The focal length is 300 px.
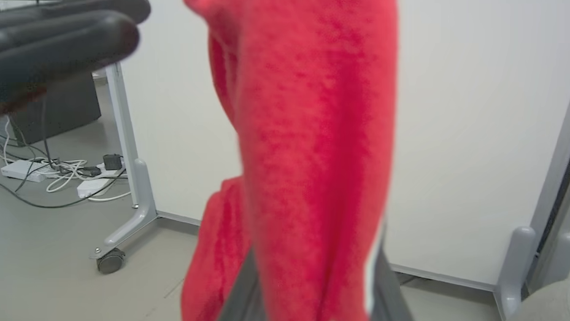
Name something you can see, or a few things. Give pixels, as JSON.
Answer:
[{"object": "jersey", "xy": [309, 108]}]

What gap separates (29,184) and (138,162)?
28.60 inches

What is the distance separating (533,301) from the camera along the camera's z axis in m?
0.347

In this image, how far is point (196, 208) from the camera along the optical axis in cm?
88.5

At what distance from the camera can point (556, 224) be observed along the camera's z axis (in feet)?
1.733

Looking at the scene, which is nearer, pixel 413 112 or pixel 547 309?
pixel 547 309

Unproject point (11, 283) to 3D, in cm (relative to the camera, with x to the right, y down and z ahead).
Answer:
(-69.1, 31.0, 81.7)

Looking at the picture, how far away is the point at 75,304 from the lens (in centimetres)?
74.9

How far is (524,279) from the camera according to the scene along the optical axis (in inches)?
23.38

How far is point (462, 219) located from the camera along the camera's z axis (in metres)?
0.596

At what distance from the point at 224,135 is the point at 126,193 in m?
0.671

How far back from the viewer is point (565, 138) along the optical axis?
46.2cm

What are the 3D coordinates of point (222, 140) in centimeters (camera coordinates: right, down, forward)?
(-15.3, -4.8, 75.4)

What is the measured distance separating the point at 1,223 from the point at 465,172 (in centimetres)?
138.5

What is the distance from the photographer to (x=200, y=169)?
82.0cm

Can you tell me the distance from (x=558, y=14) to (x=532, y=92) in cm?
12.5

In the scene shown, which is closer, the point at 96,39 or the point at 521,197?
the point at 96,39

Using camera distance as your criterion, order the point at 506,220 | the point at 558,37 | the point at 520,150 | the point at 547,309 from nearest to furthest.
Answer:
the point at 547,309, the point at 558,37, the point at 520,150, the point at 506,220
